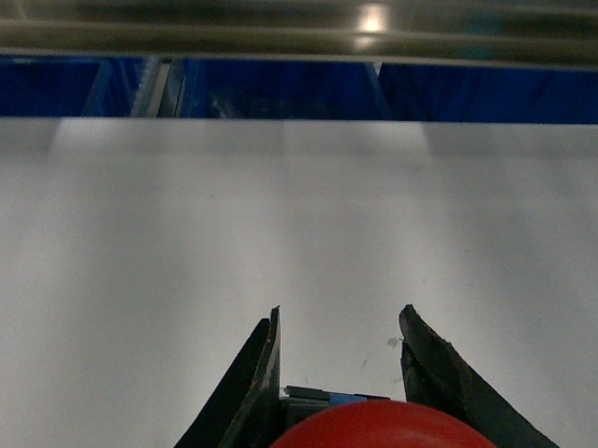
(1) distance from camera to the red button at <386, 447> (cm)? Roughly is fine.
Solution: The red button at <386, 447> has a depth from the camera of 6 centimeters.
(2) Quick one: depth of the point at <349, 417> (cm)? Roughly is fine.
Solution: The camera is separated from the point at <349, 417> by 6 centimeters.
(3) In this picture, how far from the camera is the point at <568, 19> (cm)? Roughly is fine.
Solution: The camera depth at the point at <568, 19> is 24 centimeters.
(4) Looking at this photo, what's the depth of the point at <155, 401> (cm)? Roughly is fine.
Solution: As far as I can tell, the point at <155, 401> is 21 centimeters from the camera.
(5) So how far away from us is the point at <569, 300> in this picture (cm)? Roughly is fine.
Solution: The point at <569, 300> appears at a camera distance of 26 centimeters.
(6) Given the point at <233, 216> and the point at <268, 402>, return the one closer to the camera.
Solution: Of the point at <233, 216> and the point at <268, 402>, the lower depth value goes to the point at <268, 402>.
(7) Is the point at <457, 438> in excess of 4 centimeters from the lens?
Solution: Yep
